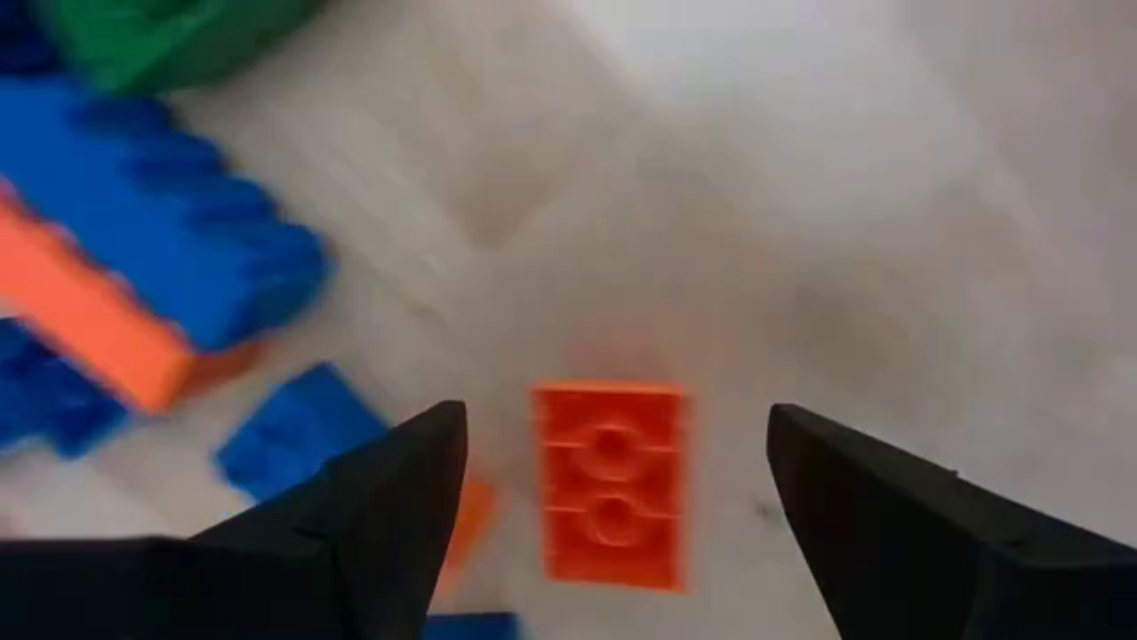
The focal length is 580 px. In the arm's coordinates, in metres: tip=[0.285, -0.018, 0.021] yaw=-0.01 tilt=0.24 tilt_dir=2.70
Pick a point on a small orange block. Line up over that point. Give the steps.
Small orange block: pixel (610, 480)
Going straight down, the gripper lands at: (634, 400)
Offset right in the picture ≈ -0.005 m
Offset up in the picture ≈ -0.017 m
Picture right, in the arm's axes = (cos(yaw), sin(yaw)) = (cos(-0.01), sin(-0.01)) = (1.000, -0.010)
Picture up, in the arm's axes = (-sin(yaw), cos(yaw)) = (0.010, 1.000)
Move = offset right * picture right + offset up * picture up = -0.005 * (1.000, -0.010) + (-0.017) * (0.010, 1.000) = (-0.005, -0.017) m
New position = tip + move = (0.285, -0.018) + (-0.005, -0.017) = (0.280, -0.035) m
Length of the move = sqrt((-0.005)^2 + (-0.017)^2) = 0.018 m
Already lined up (within 0.02 m)? 0.018 < 0.02, so yes
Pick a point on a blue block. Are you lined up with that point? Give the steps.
Blue block: pixel (178, 240)
Going straight down, the gripper lands at: (634, 400)
Offset right in the picture ≈ -0.093 m
Offset up in the picture ≈ 0.032 m
Picture right, in the arm's axes = (cos(yaw), sin(yaw)) = (cos(-0.01), sin(-0.01)) = (1.000, -0.010)
Picture up, in the arm's axes = (-sin(yaw), cos(yaw)) = (0.010, 1.000)
Move = offset right * picture right + offset up * picture up = -0.093 * (1.000, -0.010) + 0.032 * (0.010, 1.000) = (-0.093, 0.033) m
New position = tip + move = (0.285, -0.018) + (-0.093, 0.033) = (0.192, 0.015) m
Length of the move = sqrt((-0.093)^2 + 0.033^2) = 0.099 m
Lined up (within 0.02 m)? 0.099 >= 0.02, so no
